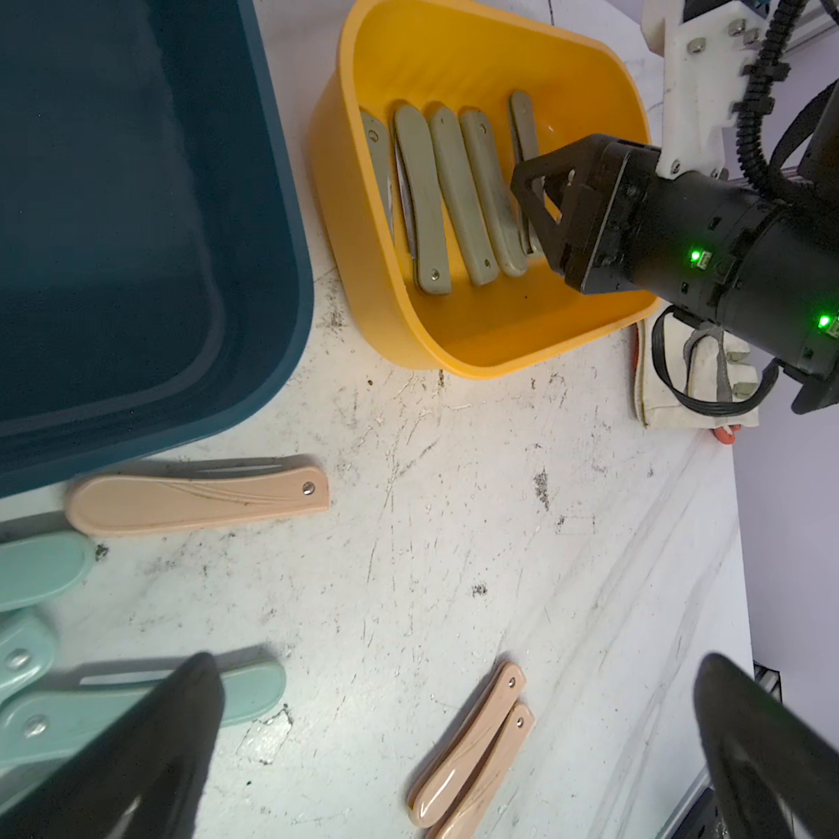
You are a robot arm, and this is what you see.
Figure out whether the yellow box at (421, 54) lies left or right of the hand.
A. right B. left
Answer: B
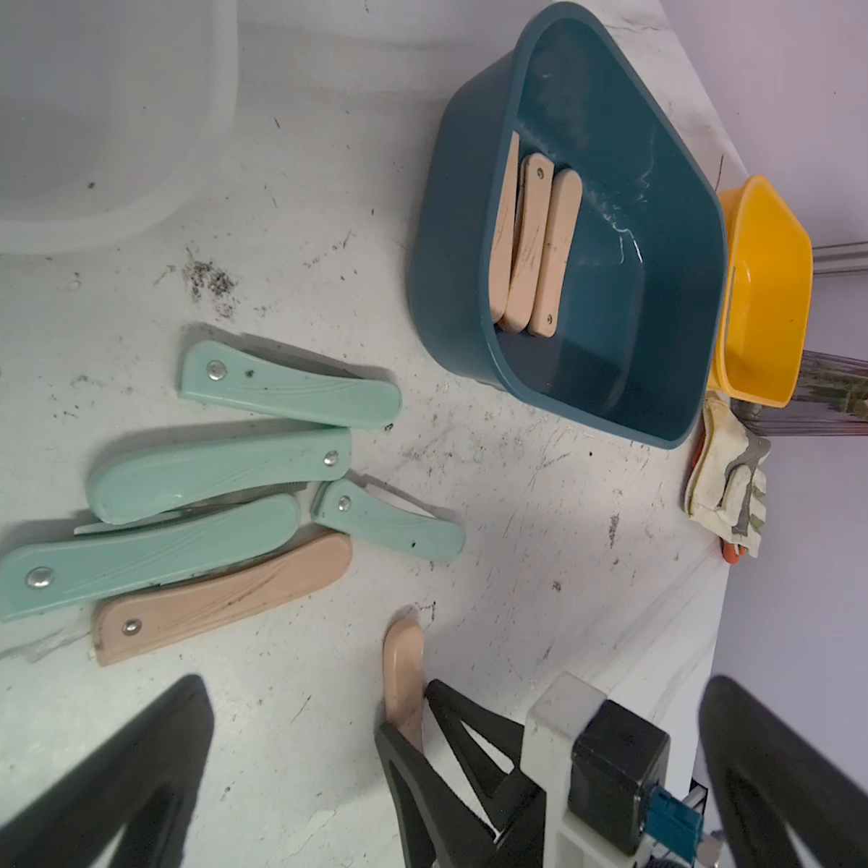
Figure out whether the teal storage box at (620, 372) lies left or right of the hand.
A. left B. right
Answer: B
